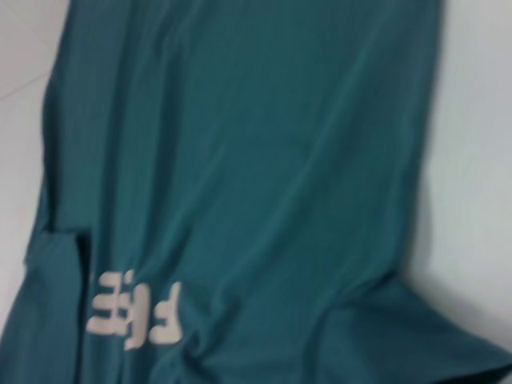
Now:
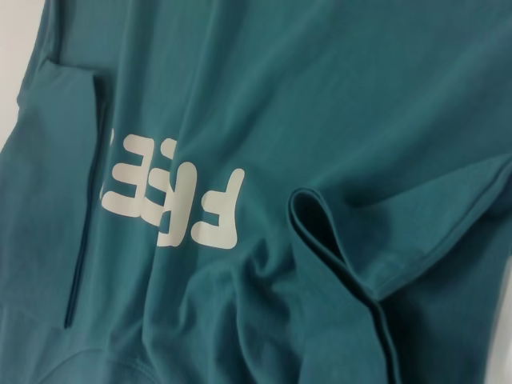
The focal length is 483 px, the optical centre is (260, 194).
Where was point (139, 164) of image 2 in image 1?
[112, 292]
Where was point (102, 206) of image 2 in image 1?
[88, 329]
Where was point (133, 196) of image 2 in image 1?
[109, 317]
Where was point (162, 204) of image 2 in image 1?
[127, 318]
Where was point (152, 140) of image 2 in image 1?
[119, 273]
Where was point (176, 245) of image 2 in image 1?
[138, 346]
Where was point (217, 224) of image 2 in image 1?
[166, 325]
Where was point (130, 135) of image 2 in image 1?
[104, 273]
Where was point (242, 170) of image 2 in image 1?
[178, 283]
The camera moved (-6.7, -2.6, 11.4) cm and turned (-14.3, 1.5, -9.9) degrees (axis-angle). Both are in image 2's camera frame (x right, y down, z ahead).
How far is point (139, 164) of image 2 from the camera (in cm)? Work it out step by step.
Same point in image 1: (112, 292)
Lens distortion: small
With the camera's turn undone = (112, 292) rotated by (14.3, -1.5, 9.9) degrees = (96, 143)
Shift in x = 96 - 139 = -43 px
Pixels from centre = 96 - 260 = -164 px
Depth = (focal length · move right - pixels from centre · move ahead) / shift = (483 · (-6.7) - (-164) · 11.4) / (-43) = (-3236.1 - (-1869.6)) / (-43) = -1366.5 / (-43) = 31.8 cm
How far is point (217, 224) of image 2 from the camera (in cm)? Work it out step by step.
Same point in image 1: (166, 325)
Lens distortion: small
With the camera's turn undone = (166, 325) rotated by (14.3, -1.5, 9.9) degrees = (146, 184)
Shift in x = 146 - 217 = -71 px
Pixels from centre = 146 - 260 = -114 px
Depth = (focal length · move right - pixels from centre · move ahead) / shift = (483 · (-6.7) - (-114) · 11.4) / (-71) = (-3236.1 - (-1299.6)) / (-71) = -1936.5 / (-71) = 27.3 cm
